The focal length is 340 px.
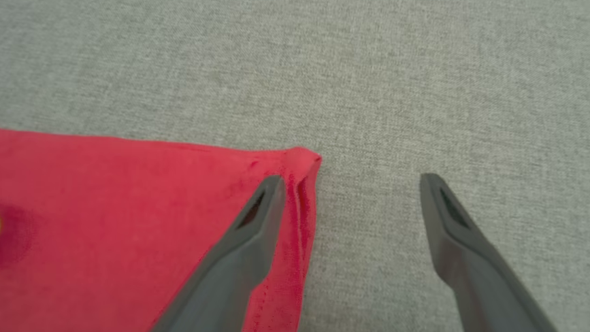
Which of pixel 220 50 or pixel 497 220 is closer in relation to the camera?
pixel 497 220

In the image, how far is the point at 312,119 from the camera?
138mm

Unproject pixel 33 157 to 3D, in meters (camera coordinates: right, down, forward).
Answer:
(-0.098, -0.003, 0.138)

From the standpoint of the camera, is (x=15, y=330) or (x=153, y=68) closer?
(x=15, y=330)

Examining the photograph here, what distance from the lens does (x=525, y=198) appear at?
0.121 meters

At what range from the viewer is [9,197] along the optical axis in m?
0.133

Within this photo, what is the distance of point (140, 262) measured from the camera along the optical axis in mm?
121

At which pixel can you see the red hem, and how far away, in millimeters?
[299, 205], 121 millimeters

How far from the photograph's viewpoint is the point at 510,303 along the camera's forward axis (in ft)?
0.202

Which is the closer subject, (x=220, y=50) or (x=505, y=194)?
(x=505, y=194)

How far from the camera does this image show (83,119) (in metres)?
0.144

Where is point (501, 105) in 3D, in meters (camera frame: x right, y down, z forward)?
(0.091, -0.027, 0.136)

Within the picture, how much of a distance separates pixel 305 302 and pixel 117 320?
0.060 metres

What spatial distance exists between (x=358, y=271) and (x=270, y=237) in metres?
0.042

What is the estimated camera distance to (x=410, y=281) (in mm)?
115

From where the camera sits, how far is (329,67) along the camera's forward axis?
147mm

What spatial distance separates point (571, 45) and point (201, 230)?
7.47 inches
